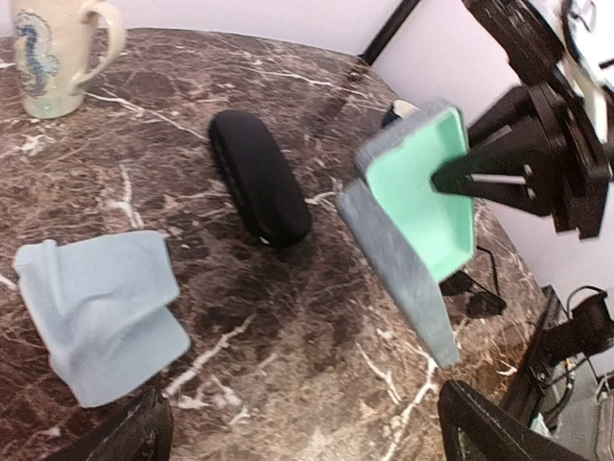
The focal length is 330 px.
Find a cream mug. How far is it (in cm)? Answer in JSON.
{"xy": [54, 31], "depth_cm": 17.9}
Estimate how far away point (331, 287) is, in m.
0.302
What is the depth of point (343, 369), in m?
0.260
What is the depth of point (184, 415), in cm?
18.6
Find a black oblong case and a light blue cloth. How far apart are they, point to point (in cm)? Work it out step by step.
Black oblong case: at (254, 168), depth ≈ 29.1 cm
Light blue cloth: at (97, 295), depth ≈ 19.9 cm
Difference in the image plane ≈ 14.3 cm
Depth difference = 29.1 - 19.9 = 9.2 cm
Straight-line distance = √(difference in the image plane² + depth difference²) = √(14.3² + 9.2²) = 17.0 cm
